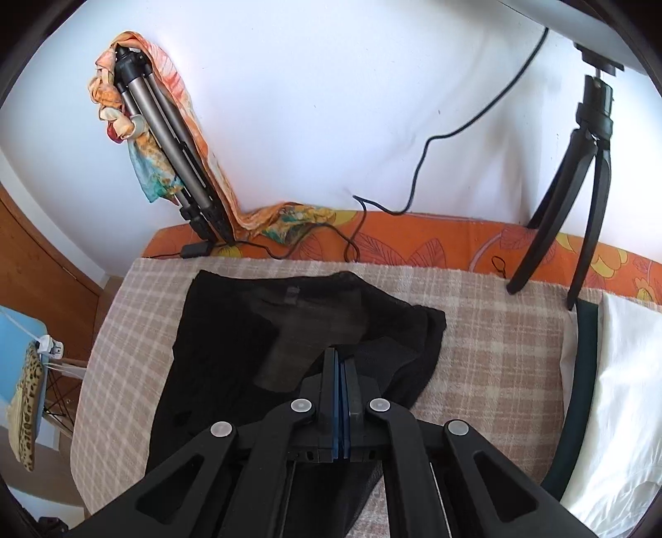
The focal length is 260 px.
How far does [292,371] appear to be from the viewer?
20.7cm

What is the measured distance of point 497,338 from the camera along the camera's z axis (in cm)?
17.9

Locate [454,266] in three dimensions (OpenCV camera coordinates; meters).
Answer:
(0.117, -0.021, 0.231)

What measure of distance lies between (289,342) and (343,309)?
0.06m

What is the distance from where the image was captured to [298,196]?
0.31 m

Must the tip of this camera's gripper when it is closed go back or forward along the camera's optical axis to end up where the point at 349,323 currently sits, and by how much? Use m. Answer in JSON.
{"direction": "forward", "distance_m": 0.088}

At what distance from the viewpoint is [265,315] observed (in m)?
0.24

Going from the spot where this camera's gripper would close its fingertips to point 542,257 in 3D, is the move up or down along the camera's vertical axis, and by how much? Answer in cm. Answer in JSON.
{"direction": "up", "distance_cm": 6.2}

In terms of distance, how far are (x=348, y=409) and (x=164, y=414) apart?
24.6 cm

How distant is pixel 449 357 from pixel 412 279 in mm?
81

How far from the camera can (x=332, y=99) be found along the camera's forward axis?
0.611ft

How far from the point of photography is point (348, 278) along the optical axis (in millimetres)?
240

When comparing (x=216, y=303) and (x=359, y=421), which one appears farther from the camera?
(x=216, y=303)

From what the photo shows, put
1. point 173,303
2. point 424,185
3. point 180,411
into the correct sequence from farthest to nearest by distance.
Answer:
point 173,303 > point 424,185 > point 180,411

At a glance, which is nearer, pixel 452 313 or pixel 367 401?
pixel 367 401

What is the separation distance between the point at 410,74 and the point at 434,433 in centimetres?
23.3

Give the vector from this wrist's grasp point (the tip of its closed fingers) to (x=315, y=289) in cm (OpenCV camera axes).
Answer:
(-2.0, -3.6, 11.9)

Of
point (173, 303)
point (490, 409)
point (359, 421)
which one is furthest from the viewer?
point (173, 303)

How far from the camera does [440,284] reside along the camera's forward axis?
0.22 metres

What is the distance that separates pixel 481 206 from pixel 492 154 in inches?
2.66

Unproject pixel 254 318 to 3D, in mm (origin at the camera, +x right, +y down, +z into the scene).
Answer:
(-76, 30, 238)

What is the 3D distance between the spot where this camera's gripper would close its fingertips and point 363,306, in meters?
0.10

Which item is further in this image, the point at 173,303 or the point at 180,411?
the point at 173,303

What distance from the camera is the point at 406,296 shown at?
0.736ft

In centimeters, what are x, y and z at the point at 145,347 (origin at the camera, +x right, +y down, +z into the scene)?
(-26.6, 8.3, 28.3)

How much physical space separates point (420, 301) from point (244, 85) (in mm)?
269

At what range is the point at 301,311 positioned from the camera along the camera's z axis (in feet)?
0.78
